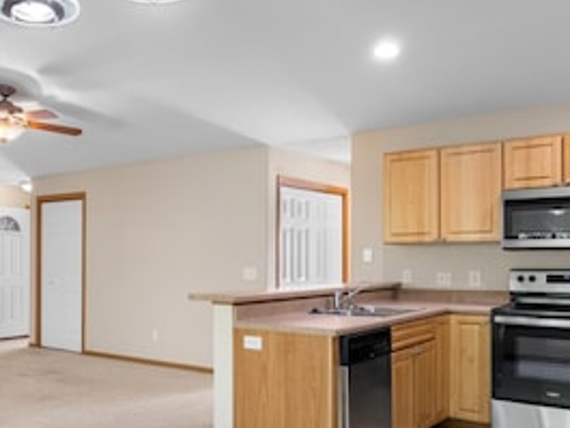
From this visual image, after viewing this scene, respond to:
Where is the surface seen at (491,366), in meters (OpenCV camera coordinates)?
(1.38, 1.07, 4.40)

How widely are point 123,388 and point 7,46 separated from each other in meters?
3.23

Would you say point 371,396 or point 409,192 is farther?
point 409,192

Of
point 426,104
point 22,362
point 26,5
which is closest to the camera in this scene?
point 26,5

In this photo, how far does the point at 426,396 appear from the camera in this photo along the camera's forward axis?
427cm

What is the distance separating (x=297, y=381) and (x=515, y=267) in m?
2.55

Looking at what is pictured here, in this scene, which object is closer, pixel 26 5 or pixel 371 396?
pixel 26 5

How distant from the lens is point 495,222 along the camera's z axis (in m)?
4.90

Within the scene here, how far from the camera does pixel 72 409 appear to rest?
4717 millimetres

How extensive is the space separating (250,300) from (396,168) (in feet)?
7.61

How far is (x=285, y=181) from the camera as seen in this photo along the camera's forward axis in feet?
22.1

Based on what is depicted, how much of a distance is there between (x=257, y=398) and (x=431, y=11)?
2471 millimetres

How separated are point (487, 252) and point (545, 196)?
30.3 inches

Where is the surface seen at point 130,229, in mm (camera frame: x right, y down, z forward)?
(-1936, 195, 7315)

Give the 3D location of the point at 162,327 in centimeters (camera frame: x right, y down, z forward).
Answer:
(-146, 135, 692)

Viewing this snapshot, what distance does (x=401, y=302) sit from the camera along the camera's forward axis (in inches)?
210

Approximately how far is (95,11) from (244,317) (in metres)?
2.16

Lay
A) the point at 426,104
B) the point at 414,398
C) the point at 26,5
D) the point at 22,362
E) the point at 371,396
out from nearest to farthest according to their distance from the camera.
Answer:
the point at 26,5, the point at 371,396, the point at 414,398, the point at 426,104, the point at 22,362

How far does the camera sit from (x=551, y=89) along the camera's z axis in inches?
188

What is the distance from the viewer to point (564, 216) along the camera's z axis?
454cm

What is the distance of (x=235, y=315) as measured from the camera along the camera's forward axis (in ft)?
11.2

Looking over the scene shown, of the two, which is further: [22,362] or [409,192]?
[22,362]

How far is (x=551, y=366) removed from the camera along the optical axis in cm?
421
